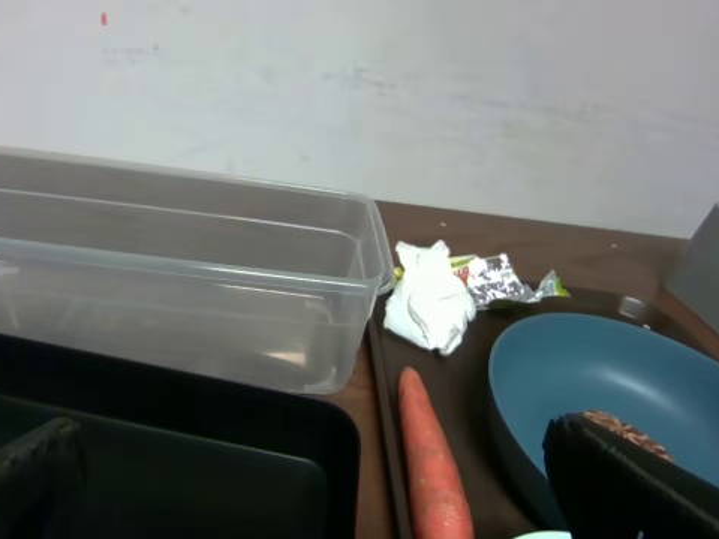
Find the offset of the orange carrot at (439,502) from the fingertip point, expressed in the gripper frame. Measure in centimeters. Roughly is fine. 6 centimeters to the right, 14 centimeters down, 9 centimeters forward.
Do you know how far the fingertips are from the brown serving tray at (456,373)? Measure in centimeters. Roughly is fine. 29 centimeters.
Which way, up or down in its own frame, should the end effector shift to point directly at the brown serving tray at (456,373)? Down.
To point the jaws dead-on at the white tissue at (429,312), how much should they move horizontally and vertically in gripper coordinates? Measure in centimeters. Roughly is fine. 9 centimeters to the right, 13 centimeters down.
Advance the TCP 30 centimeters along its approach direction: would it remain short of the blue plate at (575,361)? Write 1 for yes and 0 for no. 0
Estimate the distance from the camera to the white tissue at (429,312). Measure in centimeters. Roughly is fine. 38 centimeters.
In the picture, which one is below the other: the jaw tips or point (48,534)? Point (48,534).
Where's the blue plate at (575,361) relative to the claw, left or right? Right.
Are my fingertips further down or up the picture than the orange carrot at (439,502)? Up.
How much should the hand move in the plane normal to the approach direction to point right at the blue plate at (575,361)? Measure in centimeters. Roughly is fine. 19 centimeters to the right, 15 centimeters down.
